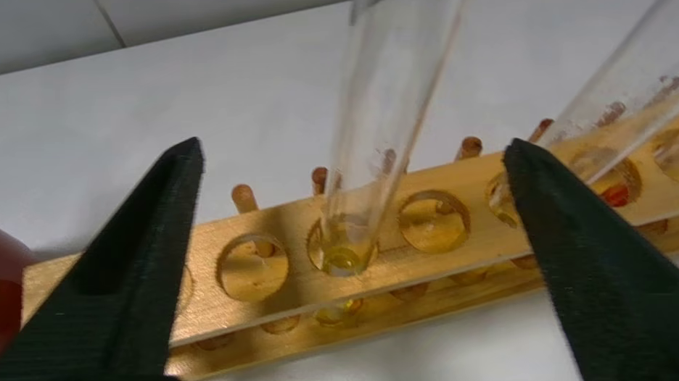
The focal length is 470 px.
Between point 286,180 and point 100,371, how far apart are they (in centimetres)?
19.8

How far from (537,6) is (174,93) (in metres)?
0.249

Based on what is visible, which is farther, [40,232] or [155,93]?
[155,93]

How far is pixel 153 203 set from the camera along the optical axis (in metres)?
0.091

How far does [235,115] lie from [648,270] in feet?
0.780

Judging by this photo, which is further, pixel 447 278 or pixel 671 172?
pixel 447 278

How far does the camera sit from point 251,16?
0.321m

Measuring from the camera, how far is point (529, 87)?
0.285 meters

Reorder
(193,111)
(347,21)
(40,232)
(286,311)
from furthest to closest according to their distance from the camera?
1. (347,21)
2. (193,111)
3. (40,232)
4. (286,311)

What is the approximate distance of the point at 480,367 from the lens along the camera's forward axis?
8.46 inches

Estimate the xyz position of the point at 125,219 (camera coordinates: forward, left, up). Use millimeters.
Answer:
(87, 41, -6)

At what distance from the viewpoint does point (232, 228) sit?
5.87 inches

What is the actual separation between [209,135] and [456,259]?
7.07 inches

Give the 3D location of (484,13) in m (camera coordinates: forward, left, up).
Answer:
(0.315, -0.097, 0.120)

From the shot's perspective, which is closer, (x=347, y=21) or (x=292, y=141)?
(x=292, y=141)

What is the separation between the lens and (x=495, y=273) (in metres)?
0.219

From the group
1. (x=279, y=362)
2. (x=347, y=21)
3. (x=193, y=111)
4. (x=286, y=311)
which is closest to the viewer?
(x=286, y=311)

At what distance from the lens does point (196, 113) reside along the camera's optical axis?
0.282 meters

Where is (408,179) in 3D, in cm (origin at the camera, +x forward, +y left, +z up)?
(15.5, -2.3, 0.4)

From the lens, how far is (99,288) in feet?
0.245

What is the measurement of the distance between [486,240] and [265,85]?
18.9 cm

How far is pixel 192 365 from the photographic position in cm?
20.3

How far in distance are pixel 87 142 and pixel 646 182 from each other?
280mm
